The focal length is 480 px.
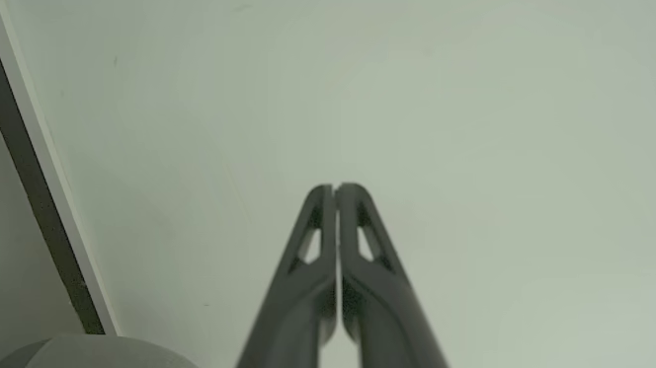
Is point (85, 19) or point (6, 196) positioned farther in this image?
point (6, 196)

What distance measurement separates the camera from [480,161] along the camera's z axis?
0.718 metres

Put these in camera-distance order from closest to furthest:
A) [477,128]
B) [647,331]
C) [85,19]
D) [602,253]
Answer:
[85,19], [477,128], [602,253], [647,331]

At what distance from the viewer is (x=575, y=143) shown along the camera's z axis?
0.696 meters

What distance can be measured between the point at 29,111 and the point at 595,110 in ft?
2.620

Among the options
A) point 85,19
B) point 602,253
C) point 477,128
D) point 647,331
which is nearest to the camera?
point 85,19

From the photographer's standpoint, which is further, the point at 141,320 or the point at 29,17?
the point at 141,320

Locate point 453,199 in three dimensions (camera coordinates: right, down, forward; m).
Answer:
(0.198, 0.024, 0.760)

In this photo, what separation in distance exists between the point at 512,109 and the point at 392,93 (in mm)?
169

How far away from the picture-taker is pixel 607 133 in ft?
2.246

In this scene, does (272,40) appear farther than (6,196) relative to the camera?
No

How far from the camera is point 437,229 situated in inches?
31.27

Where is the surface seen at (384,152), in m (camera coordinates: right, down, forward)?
(0.084, -0.048, 0.711)

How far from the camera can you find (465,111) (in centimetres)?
67.1

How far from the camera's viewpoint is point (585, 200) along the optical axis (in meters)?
0.754

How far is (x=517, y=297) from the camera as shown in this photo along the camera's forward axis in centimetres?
88.3

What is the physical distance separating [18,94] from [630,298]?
105.9 cm

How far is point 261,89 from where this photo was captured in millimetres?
658

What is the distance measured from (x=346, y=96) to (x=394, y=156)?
12.2 cm

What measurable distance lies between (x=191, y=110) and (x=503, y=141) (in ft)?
1.477

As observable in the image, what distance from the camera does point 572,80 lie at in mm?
640

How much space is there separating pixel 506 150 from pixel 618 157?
16.9 cm

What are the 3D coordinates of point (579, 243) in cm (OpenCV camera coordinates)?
(41.8, 9.8, 80.4)
